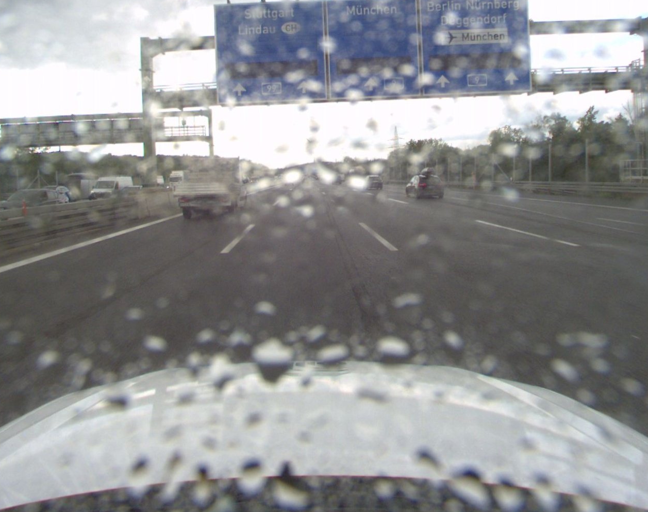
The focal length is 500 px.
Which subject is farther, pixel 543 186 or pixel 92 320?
pixel 543 186

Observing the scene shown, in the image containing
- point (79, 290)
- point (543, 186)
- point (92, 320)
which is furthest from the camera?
point (543, 186)

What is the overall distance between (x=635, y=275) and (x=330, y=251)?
5140mm

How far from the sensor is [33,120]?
46133mm

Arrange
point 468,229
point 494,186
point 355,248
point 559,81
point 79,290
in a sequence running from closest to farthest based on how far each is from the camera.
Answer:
point 79,290 → point 355,248 → point 468,229 → point 559,81 → point 494,186

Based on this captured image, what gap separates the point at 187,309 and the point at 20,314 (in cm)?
196

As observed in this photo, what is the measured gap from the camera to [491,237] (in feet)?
39.9

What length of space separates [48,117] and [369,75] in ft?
114

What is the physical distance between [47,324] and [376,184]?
51.2 m

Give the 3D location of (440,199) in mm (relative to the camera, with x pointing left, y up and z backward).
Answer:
(-7224, 3620, -31667)

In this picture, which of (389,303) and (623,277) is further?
(623,277)

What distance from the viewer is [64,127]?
45452 mm

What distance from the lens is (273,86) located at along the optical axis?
25.9m

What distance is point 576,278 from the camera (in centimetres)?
749

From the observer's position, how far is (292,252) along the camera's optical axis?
33.8ft

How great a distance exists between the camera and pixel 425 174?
3242 cm

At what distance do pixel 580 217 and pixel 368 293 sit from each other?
13563mm

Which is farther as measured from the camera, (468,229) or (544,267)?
(468,229)

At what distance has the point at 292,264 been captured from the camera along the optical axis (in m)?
8.96

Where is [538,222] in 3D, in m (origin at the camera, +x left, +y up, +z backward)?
(-6.60, 1.09, -15.87)

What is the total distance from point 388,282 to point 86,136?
47798 millimetres

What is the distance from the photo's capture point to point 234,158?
18490 millimetres

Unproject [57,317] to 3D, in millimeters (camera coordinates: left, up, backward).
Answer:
(3025, -671, -5703)
